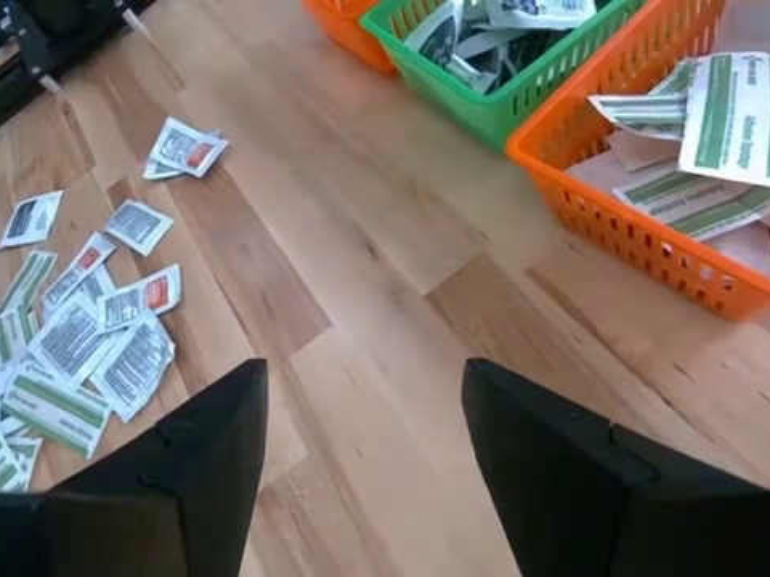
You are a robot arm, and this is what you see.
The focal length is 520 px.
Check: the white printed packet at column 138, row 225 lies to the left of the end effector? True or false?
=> true
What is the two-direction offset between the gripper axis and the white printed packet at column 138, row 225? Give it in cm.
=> left: 14.1 centimeters and down: 3.1 centimeters
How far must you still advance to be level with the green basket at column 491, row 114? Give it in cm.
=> approximately 15.1 centimeters
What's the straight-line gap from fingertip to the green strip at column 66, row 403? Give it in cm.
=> approximately 27.2 centimeters
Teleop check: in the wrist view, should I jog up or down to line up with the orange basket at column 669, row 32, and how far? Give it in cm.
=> up: 8.1 centimeters
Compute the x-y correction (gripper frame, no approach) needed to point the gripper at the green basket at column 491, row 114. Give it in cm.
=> right: 6.5 centimeters and up: 4.7 centimeters
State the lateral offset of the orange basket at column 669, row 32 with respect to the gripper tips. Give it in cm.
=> right: 14.2 centimeters
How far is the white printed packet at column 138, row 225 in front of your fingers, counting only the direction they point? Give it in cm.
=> approximately 26.2 centimeters
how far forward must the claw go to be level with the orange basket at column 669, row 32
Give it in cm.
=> approximately 15.6 centimeters
